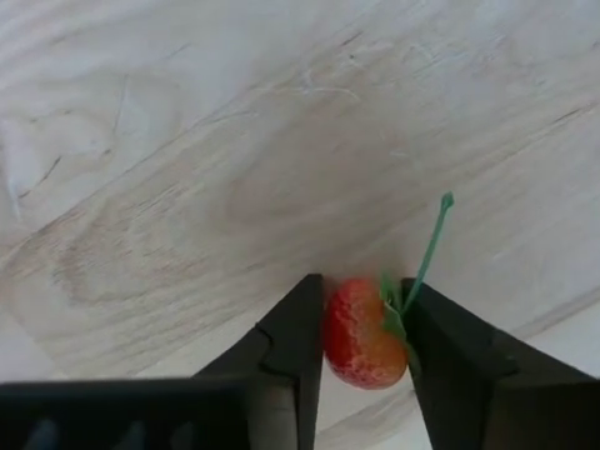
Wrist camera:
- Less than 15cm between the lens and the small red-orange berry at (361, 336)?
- yes
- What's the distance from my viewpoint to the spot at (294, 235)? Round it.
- The spot at (294, 235) is at a depth of 11cm.
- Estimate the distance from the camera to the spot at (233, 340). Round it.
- The camera is separated from the spot at (233, 340) by 12cm.
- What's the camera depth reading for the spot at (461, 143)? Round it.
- The distance between the lens and the spot at (461, 143) is 10cm.
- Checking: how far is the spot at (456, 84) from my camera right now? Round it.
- Measured from the camera, the spot at (456, 84) is 9cm away.
